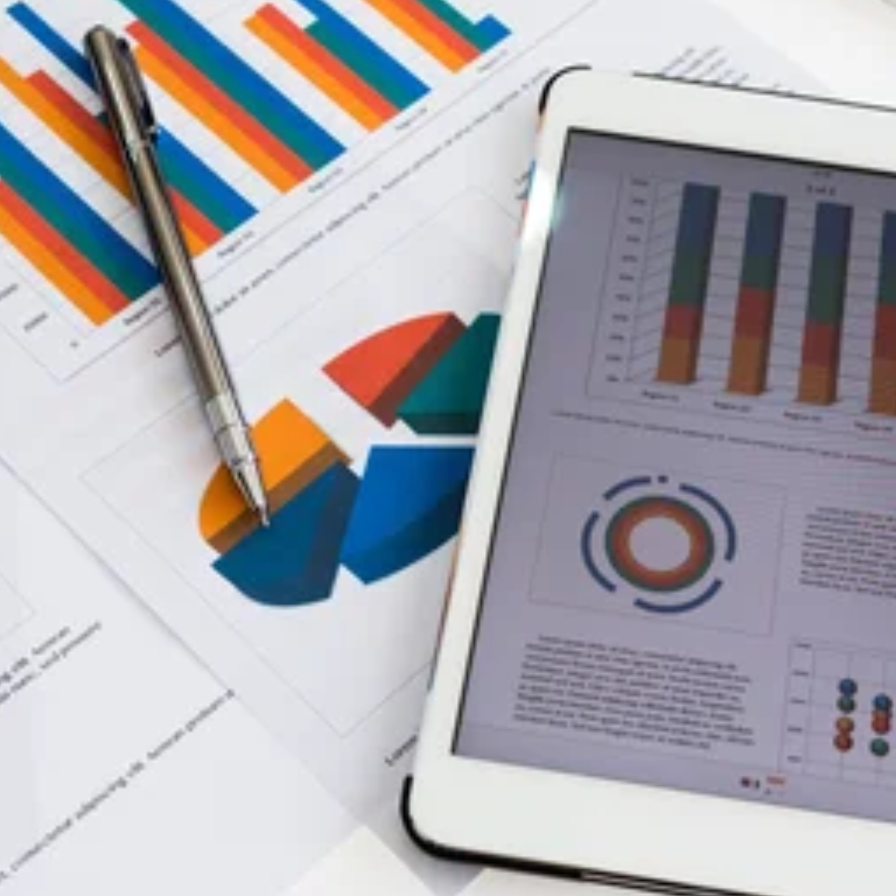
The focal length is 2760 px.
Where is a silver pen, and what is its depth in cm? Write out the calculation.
Pixel: (176, 260)
Edges: (99, 29), (264, 523)
Span in the image = sqrt((264 - 99)^2 + (523 - 29)^2) = 521 px
Physical span ≈ 12.3 cm
Depth = focal length * physical span / span in the image = 2760 * 12.3 / 521 = 65.2 cm
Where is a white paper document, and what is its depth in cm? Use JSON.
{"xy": [281, 166], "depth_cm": 67.4}
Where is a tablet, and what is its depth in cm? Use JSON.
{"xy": [792, 519], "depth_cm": 61.3}
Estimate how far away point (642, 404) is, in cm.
62.5
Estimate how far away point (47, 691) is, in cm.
60.2
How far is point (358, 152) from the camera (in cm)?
67.7
